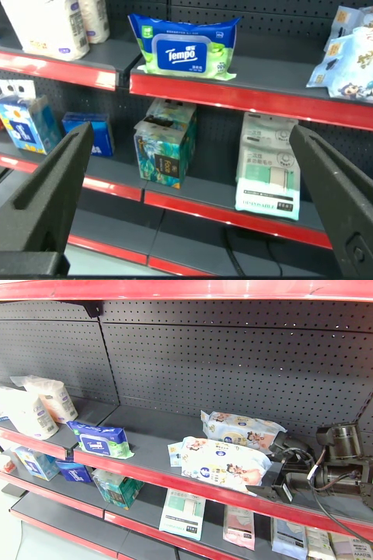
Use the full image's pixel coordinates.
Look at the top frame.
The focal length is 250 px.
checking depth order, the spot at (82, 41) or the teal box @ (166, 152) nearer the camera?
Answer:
The spot at (82, 41)
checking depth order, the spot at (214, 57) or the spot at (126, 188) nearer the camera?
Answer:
The spot at (214, 57)
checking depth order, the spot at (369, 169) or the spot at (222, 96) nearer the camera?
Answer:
The spot at (222, 96)
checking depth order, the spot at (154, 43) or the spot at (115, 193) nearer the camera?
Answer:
The spot at (154, 43)
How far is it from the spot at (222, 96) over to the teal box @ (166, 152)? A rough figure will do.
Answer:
Roughly 26 centimetres
